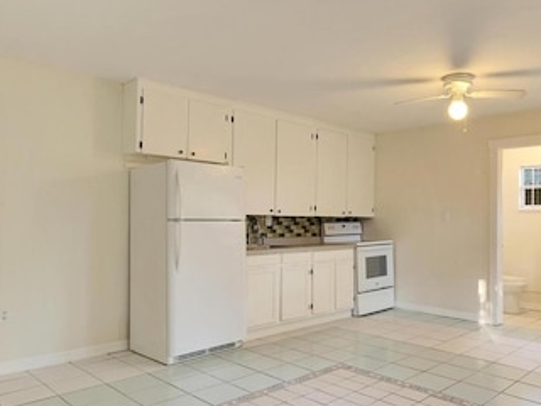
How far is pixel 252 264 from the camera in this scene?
15.3 feet

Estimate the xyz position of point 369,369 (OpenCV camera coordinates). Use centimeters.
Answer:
(80, 132, 359)

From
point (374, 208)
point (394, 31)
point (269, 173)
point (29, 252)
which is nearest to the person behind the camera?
point (394, 31)

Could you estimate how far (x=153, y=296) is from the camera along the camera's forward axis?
407cm

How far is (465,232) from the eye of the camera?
17.0 ft

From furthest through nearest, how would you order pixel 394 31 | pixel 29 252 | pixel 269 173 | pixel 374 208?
pixel 374 208, pixel 269 173, pixel 29 252, pixel 394 31

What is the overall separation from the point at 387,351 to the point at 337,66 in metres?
2.50

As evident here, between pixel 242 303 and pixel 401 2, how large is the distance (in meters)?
2.91

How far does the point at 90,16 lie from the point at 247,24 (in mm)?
917

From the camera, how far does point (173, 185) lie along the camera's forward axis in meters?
3.94

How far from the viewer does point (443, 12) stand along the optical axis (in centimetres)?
255

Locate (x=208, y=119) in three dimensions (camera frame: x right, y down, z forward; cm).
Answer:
(-55, -79, 456)

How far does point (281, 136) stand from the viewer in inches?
204

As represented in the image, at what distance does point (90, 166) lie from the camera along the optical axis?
418 centimetres

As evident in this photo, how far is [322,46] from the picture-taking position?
3.17 m

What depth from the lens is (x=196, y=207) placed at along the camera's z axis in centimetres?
404

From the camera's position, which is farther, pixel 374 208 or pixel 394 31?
pixel 374 208

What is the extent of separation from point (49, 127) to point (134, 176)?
2.45ft

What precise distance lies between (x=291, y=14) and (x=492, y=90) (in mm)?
2221

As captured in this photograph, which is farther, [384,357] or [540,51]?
[384,357]

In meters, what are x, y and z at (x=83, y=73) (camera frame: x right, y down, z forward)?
(-1.51, -1.07, 4.13)

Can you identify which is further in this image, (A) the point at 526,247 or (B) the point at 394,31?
(A) the point at 526,247

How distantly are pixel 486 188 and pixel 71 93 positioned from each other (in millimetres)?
4218
